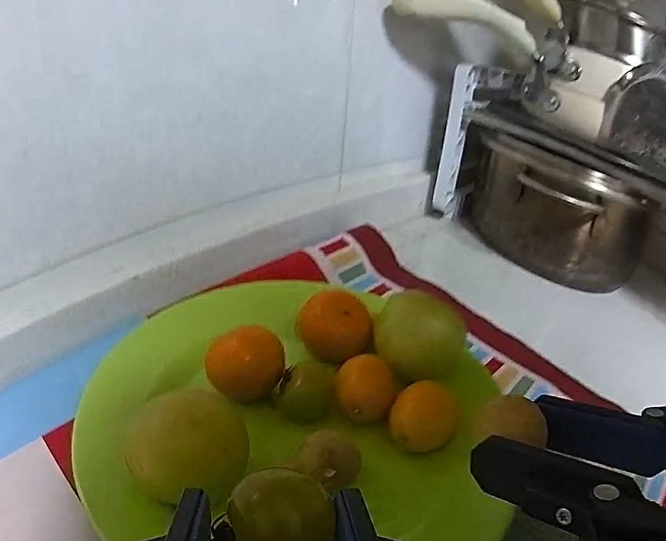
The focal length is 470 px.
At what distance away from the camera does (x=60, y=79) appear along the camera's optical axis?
0.646ft

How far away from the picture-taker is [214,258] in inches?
12.01

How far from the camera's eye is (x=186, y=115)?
266mm

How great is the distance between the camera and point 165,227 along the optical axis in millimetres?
286

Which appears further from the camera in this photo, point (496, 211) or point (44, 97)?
point (496, 211)

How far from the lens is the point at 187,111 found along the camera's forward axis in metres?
0.265

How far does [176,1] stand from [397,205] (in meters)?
0.283

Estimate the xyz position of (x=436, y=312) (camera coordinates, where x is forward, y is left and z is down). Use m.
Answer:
(0.237, -0.053, 0.020)

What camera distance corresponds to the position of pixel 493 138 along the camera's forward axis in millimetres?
407

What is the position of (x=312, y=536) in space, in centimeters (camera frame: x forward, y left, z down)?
(9.5, 0.4, 6.0)

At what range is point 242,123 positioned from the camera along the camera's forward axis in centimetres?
30.0

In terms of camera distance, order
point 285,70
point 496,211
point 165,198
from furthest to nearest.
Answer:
point 496,211 > point 285,70 > point 165,198

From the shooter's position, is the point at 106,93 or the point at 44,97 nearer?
the point at 44,97

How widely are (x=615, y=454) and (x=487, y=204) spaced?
0.343 meters

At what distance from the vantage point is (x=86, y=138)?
223 millimetres

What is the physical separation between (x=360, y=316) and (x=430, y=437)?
0.079 meters

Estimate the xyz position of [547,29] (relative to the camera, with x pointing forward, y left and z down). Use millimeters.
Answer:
(369, -202, -235)

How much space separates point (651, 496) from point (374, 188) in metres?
0.326

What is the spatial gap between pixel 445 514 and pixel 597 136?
13.49 inches

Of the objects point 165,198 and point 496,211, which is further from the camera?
point 496,211

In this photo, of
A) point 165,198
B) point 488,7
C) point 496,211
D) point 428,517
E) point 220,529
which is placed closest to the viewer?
point 220,529

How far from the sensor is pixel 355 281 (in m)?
0.350

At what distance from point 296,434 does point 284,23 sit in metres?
0.259
